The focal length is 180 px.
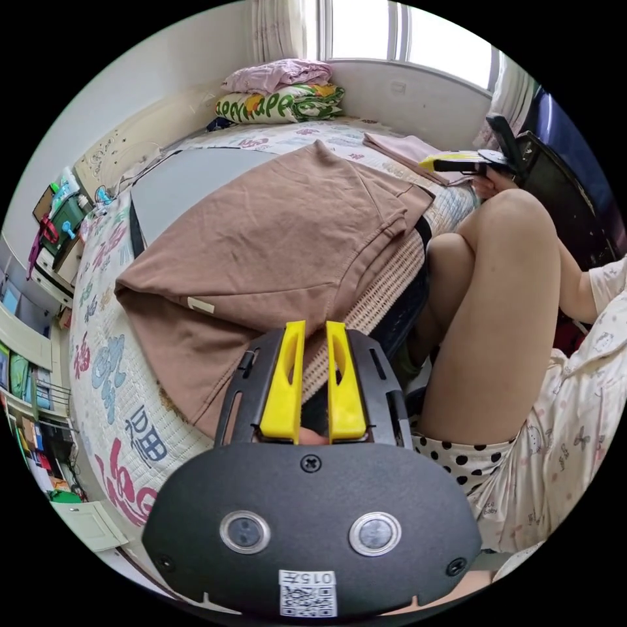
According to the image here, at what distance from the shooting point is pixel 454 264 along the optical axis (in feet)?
1.14

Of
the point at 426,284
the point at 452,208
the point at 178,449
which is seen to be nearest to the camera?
the point at 178,449

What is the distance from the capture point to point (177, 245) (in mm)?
321

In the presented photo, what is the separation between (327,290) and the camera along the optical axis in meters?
0.28

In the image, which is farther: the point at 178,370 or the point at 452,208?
the point at 452,208

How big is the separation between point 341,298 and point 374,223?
0.621 feet

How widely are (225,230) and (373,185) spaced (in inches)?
16.04

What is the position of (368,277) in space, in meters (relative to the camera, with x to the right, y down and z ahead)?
(0.089, -0.073, 0.308)

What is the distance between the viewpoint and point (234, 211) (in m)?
0.36

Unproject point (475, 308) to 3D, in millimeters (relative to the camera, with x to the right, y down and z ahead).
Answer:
(285, -20, 258)

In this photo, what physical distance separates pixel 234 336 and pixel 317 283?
0.16m

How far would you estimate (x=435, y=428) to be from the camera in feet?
0.89

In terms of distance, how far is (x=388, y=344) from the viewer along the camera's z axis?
30.6 cm

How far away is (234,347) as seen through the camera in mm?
267

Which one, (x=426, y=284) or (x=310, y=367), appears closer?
(x=310, y=367)

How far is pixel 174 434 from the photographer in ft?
0.73

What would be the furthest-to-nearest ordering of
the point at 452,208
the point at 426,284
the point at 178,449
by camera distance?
1. the point at 452,208
2. the point at 426,284
3. the point at 178,449

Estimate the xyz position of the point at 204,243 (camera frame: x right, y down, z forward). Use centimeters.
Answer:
(-24.0, -16.0, 32.4)

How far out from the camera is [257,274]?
0.29m

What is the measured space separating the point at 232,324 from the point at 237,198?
1.119ft

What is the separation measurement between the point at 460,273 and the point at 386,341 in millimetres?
256

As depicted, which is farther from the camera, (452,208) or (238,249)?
(452,208)

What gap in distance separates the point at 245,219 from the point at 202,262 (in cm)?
13.1
